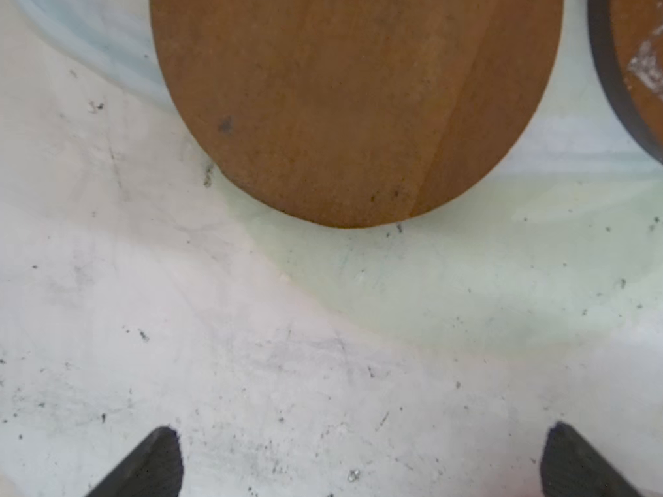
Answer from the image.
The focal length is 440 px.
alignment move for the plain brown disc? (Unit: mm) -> 1 left; 75 up
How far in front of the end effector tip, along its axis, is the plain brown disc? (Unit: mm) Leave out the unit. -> 65
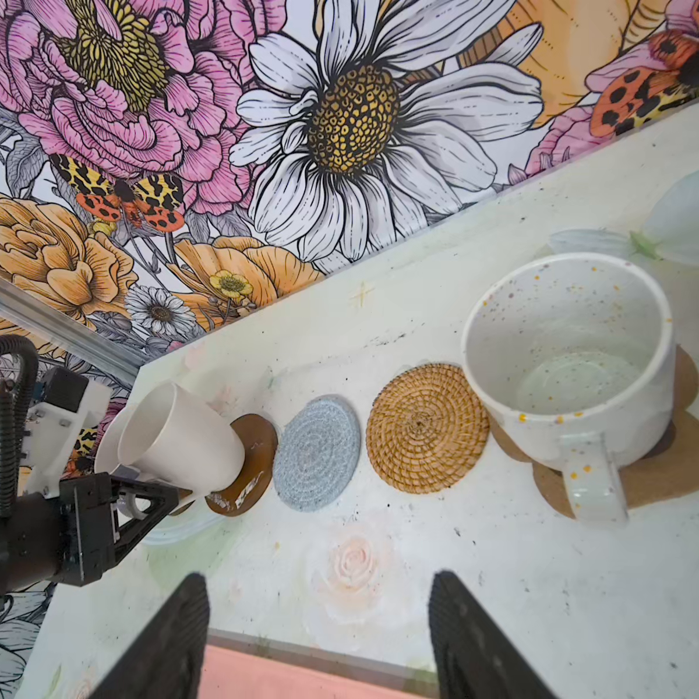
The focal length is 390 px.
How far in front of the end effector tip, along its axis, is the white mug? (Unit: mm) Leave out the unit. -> 230
